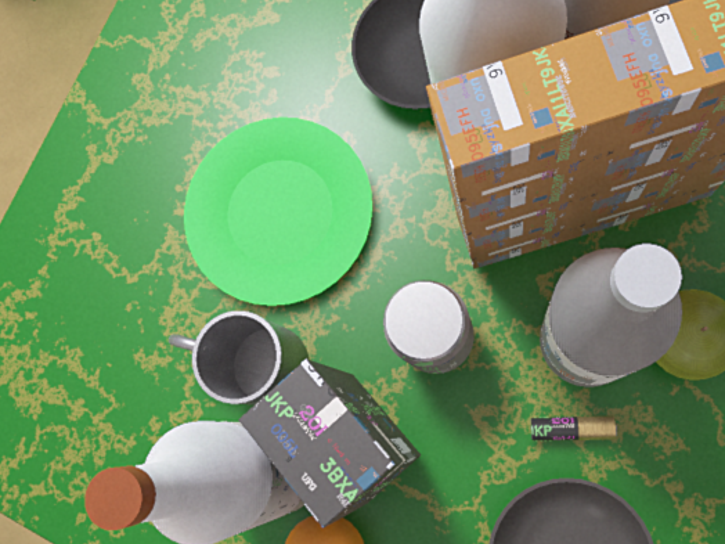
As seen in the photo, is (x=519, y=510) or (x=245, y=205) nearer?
(x=519, y=510)

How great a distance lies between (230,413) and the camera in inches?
28.13

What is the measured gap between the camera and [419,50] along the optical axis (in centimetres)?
74.2

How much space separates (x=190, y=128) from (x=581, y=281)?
0.439 meters

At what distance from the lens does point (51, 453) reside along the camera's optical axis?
0.736 metres

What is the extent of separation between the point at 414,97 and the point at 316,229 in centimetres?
14.6

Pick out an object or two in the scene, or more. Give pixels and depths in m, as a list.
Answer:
- bowl (570, 543): 0.644 m
- battery (573, 428): 0.646 m
- mug (242, 356): 0.718 m
- jar (428, 327): 0.589 m

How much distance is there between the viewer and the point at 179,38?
79.1cm

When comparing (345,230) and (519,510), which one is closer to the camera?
(519,510)

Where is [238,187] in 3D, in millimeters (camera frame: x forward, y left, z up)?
(747, 113, 77)

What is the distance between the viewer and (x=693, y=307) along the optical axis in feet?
1.990

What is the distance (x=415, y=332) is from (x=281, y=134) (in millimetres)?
252

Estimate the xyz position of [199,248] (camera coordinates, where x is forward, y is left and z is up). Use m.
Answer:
(0.733, 0.145, 0.021)

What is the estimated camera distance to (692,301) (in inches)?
24.03

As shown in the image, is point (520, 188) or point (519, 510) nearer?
point (520, 188)

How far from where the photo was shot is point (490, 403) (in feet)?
2.225

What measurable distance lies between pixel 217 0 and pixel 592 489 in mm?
557

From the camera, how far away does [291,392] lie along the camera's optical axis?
0.535 meters
